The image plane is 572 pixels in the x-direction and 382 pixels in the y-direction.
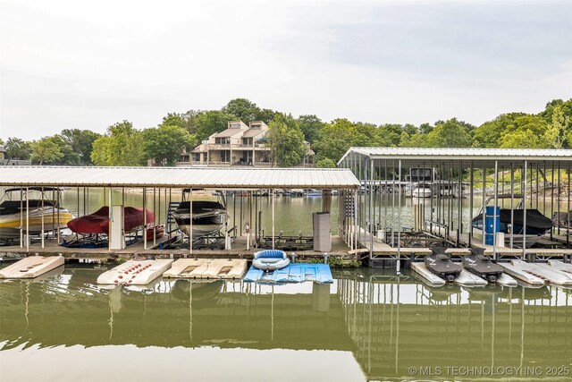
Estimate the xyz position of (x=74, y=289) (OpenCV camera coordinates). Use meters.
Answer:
(-5.71, 2.66, 12.56)

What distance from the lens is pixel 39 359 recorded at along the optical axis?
820 cm

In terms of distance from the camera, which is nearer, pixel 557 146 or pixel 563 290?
pixel 563 290

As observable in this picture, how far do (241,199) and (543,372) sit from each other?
43.9ft

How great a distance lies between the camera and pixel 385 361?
28.1ft

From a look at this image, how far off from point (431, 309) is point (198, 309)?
5668 millimetres

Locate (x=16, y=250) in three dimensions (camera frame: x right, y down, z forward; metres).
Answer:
(-8.92, 1.95, 15.38)

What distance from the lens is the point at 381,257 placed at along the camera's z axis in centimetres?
1519

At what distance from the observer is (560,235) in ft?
64.3

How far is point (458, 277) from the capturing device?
43.6 feet

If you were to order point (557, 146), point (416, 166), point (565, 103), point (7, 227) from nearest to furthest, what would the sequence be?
1. point (7, 227)
2. point (416, 166)
3. point (557, 146)
4. point (565, 103)

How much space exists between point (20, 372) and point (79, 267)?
797 cm

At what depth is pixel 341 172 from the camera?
1702cm

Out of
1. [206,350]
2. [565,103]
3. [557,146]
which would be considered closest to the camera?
[206,350]

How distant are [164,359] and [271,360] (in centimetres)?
191

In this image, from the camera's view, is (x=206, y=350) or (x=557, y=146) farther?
(x=557, y=146)

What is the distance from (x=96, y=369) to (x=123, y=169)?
1089cm

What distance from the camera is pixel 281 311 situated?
36.3ft

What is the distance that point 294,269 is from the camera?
1384cm

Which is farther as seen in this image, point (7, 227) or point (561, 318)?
point (7, 227)

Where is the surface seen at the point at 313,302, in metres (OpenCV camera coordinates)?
(0.70, 2.85, 11.87)

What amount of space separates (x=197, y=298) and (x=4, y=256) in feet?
26.4

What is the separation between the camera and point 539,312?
11156mm
